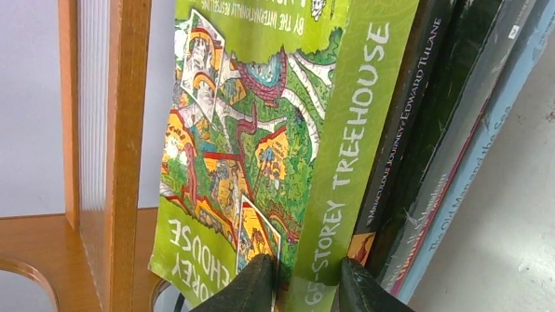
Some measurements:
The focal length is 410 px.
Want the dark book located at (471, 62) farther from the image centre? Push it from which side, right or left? left
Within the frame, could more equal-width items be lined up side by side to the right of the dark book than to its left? no
